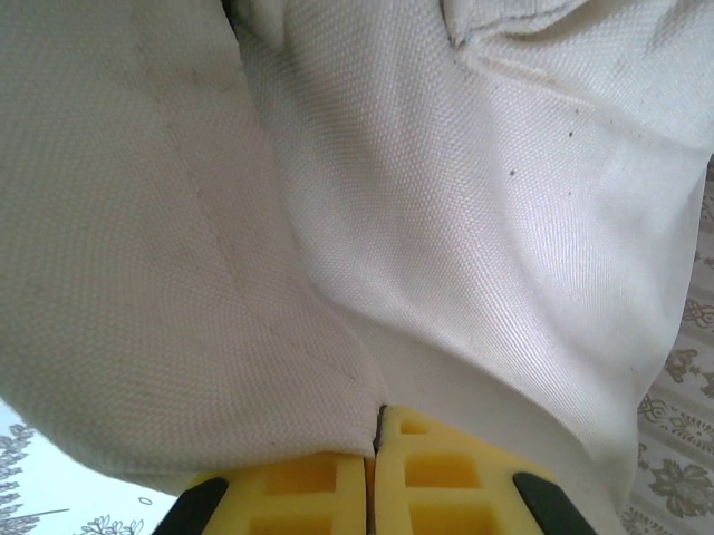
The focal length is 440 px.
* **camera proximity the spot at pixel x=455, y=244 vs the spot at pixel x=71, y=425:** the spot at pixel x=71, y=425
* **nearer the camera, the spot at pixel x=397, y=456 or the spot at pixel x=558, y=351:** the spot at pixel x=397, y=456
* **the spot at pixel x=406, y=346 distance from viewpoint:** 11.3 centimetres
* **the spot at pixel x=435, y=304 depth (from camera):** 10.8 centimetres
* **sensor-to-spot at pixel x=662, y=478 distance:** 54.7 centimetres
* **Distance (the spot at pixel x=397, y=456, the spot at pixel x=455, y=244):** 4.7 centimetres
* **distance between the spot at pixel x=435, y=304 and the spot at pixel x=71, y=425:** 7.7 centimetres
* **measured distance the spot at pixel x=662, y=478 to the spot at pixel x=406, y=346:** 62.3 centimetres
